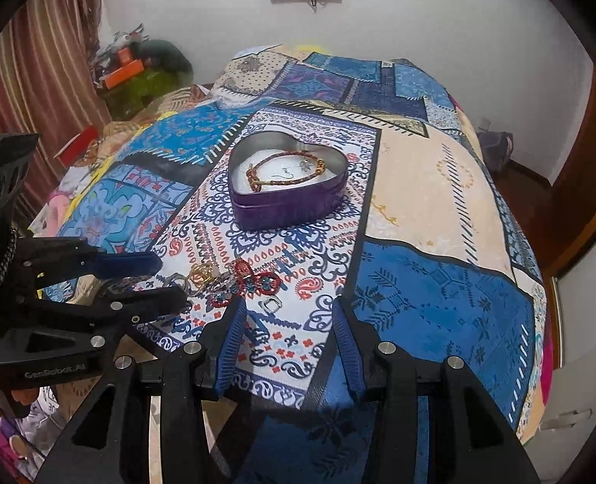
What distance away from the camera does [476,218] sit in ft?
0.638

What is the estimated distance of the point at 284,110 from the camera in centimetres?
29.8

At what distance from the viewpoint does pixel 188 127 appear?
0.297 m

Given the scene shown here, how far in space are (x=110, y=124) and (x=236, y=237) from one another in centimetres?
118.7

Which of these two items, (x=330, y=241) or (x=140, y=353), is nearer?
(x=140, y=353)

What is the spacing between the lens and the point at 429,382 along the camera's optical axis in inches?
2.41

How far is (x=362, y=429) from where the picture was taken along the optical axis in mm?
76

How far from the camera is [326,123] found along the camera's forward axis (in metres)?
0.287

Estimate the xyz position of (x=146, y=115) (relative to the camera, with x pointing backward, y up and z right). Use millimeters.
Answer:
(-889, 638, -748)

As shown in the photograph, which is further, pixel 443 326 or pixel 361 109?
pixel 361 109

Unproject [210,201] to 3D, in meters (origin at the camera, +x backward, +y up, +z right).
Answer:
(-0.193, 0.035, -0.075)

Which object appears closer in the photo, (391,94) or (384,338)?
(384,338)

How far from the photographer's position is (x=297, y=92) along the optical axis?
0.498m

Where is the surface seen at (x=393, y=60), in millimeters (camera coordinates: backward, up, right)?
(-604, 633, 345)

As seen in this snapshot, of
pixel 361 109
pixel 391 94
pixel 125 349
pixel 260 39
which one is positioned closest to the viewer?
pixel 125 349

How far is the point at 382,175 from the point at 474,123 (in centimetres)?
158.7

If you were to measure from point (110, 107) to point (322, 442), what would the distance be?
6.785ft

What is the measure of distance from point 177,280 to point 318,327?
0.335 ft

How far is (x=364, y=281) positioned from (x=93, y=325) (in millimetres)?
154

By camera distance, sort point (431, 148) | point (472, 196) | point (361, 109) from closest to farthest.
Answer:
point (472, 196)
point (431, 148)
point (361, 109)

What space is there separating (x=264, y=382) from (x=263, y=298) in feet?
0.177

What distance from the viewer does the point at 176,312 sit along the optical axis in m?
0.133

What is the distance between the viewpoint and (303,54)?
631 mm
